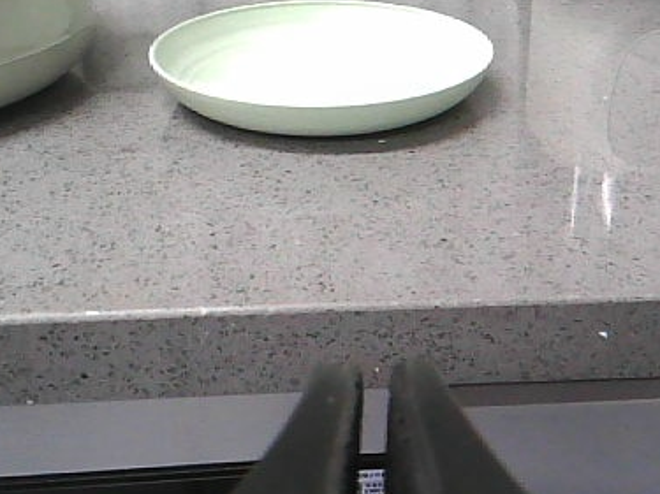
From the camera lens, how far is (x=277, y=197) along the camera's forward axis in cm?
40.1

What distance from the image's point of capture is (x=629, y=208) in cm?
38.8

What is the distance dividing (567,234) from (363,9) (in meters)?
0.276

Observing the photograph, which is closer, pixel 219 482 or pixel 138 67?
pixel 219 482

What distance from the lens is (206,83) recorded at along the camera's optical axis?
0.512 meters

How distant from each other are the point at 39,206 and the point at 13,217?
0.013 meters

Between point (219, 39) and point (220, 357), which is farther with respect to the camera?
point (219, 39)

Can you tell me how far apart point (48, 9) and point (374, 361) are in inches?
10.56

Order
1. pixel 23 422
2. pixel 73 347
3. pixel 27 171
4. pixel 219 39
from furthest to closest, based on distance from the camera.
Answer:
pixel 219 39
pixel 27 171
pixel 23 422
pixel 73 347

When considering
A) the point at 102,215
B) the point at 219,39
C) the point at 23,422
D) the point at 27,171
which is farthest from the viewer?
the point at 219,39

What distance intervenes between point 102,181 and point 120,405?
0.115 metres

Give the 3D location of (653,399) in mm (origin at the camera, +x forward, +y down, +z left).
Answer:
(361, 63, -134)

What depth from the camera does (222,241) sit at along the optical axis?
14.51 inches

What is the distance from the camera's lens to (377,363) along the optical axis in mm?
340

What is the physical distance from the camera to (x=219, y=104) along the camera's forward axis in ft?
1.441

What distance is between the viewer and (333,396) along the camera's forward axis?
0.346ft

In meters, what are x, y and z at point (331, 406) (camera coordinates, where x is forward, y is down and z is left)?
(0.102, 0.018, 0.000)

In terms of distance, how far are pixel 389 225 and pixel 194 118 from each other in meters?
0.160

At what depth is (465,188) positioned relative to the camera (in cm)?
40.7

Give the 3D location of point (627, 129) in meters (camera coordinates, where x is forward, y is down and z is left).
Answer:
(0.467, -0.064, -0.161)

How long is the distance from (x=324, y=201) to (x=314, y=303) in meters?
0.082

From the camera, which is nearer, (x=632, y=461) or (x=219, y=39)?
(x=632, y=461)

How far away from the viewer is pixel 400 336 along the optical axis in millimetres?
334
